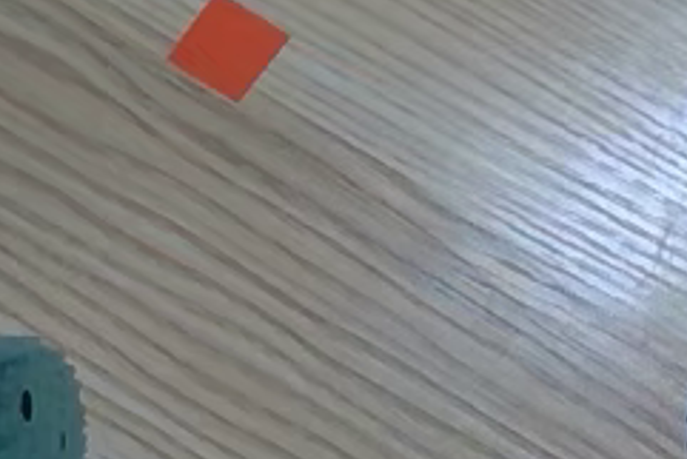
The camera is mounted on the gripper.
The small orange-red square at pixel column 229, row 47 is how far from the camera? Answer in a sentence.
Along the camera's viewing axis, the small orange-red square at pixel column 229, row 47 is 10.0in out.
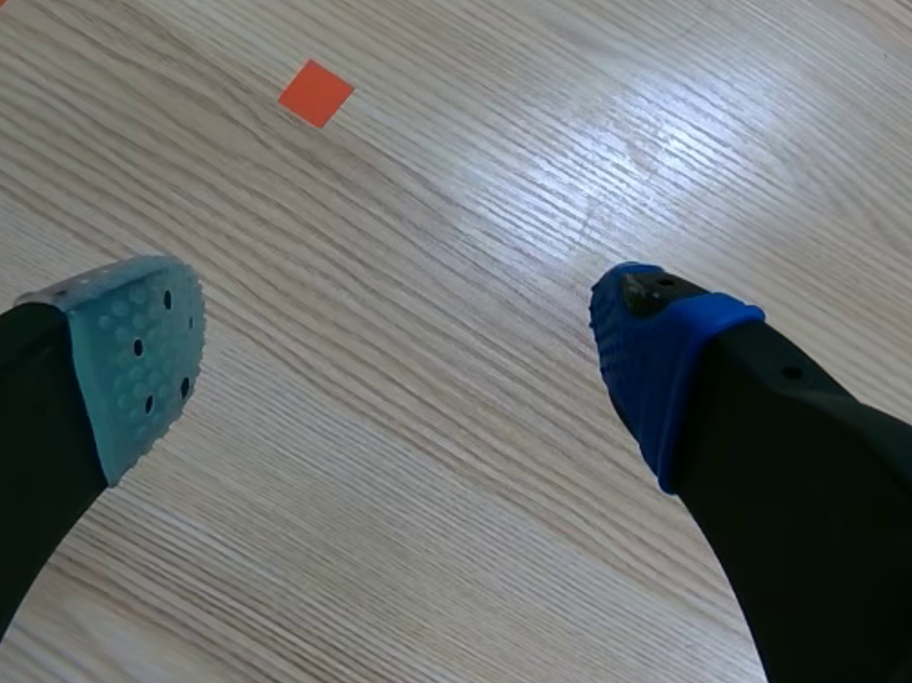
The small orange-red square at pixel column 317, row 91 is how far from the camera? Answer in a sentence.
Along the camera's viewing axis, the small orange-red square at pixel column 317, row 91 is 10.2in out.
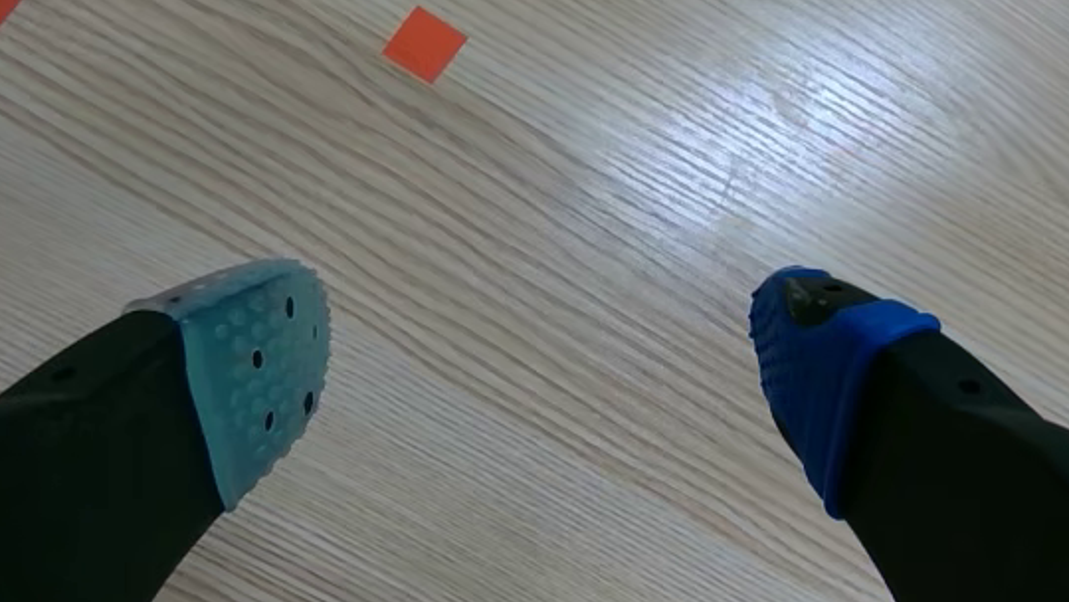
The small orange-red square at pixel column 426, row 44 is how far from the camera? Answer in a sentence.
Along the camera's viewing axis, the small orange-red square at pixel column 426, row 44 is 9.9in out.
